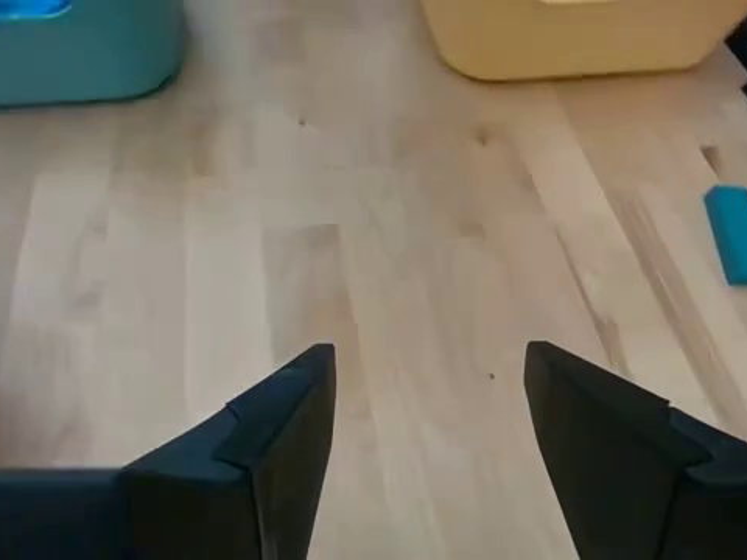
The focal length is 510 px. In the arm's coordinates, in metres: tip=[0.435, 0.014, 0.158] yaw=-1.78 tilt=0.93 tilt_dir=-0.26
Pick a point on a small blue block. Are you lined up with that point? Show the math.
Small blue block: at (741, 241)
Going straight down, the gripper lands at: (385, 507)
Offset right in the image ≈ 0.227 m
Offset up in the image ≈ 0.155 m
Image right, in the arm's axes = (cos(yaw), sin(yaw)) = (cos(-1.78), sin(-1.78)) = (-0.208, -0.978)
Image up, in the arm's axes = (-sin(yaw), cos(yaw)) = (0.978, -0.208)
Move = offset right × image right + offset up × image up = 0.227 × (-0.208, -0.978) + 0.155 × (0.978, -0.208) = (0.104, -0.254) m
New position = tip + move = (0.435, 0.014) + (0.104, -0.254) = (0.539, -0.240) m
Distance to move = √(0.104² + (-0.254)²) = 0.274 m
Lined up (within 0.02 m)? 0.274 ≥ 0.02, so no
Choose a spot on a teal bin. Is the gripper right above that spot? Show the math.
Teal bin: at (56, 52)
Going straight down, the gripper lands at: (385, 507)
Offset right in the image ≈ -0.209 m
Offset up in the image ≈ 0.248 m
Image right, in the arm's axes = (cos(yaw), sin(yaw)) = (cos(-1.78), sin(-1.78)) = (-0.208, -0.978)
Image up, in the arm's axes = (-sin(yaw), cos(yaw)) = (0.978, -0.208)
Move = offset right × image right + offset up × image up = -0.209 × (-0.208, -0.978) + 0.248 × (0.978, -0.208) = (0.286, 0.153) m
New position = tip + move = (0.435, 0.014) + (0.286, 0.153) = (0.721, 0.167) m
Distance to move = √(0.286² + 0.153²) = 0.324 m
Lined up (within 0.02 m)? 0.324 ≥ 0.02, so no
